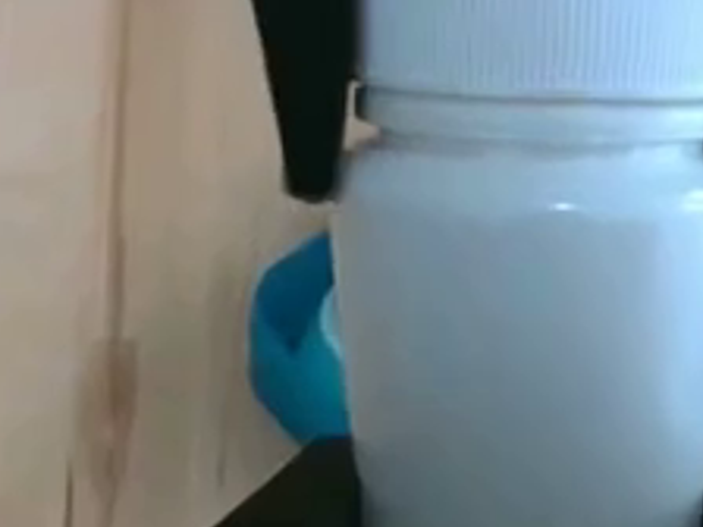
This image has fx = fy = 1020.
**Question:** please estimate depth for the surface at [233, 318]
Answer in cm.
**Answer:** Approx. 42.4 centimeters

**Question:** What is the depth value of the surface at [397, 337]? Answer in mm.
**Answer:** Approx. 87 millimeters

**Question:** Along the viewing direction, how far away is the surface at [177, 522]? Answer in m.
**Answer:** Approx. 0.380 meters

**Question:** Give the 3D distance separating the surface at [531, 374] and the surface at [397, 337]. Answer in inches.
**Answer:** Approx. 0.5 inches

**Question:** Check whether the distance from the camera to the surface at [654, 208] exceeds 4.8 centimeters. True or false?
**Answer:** True

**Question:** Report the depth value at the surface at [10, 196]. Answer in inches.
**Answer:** Approx. 16.6 inches

